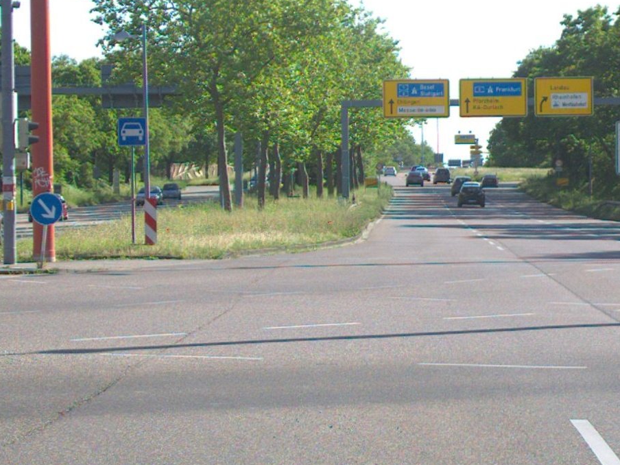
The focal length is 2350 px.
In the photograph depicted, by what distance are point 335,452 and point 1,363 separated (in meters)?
7.15

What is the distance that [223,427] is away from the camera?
15110 millimetres

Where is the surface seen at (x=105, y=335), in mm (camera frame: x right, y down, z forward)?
(-2109, 1053, 24423)

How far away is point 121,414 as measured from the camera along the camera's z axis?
52.9ft

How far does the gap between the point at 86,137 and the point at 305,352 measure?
2270 centimetres

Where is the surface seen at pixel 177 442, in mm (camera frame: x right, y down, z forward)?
(-803, 1260, 14258)

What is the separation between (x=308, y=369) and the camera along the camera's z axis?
19.8 metres

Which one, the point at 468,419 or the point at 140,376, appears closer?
the point at 468,419

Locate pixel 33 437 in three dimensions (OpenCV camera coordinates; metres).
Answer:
(-1.73, 1.28, 14.81)

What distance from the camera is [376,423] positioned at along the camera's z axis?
1549cm

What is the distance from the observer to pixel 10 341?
2336 centimetres

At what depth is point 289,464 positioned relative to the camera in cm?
1319

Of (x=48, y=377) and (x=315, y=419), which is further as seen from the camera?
(x=48, y=377)

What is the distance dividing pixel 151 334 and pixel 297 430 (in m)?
9.60

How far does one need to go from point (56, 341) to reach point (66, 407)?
22.2 feet

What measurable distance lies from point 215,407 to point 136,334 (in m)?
8.03

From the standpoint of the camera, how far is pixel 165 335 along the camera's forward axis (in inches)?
963

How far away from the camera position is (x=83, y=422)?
50.9 feet

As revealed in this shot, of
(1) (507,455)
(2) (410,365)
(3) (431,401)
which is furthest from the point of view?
(2) (410,365)

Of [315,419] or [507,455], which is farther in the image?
[315,419]

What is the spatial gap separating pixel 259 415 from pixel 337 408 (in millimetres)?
710

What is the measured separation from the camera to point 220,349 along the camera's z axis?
22001 millimetres

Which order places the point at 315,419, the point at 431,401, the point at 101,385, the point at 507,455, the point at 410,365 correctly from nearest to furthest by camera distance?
the point at 507,455
the point at 315,419
the point at 431,401
the point at 101,385
the point at 410,365
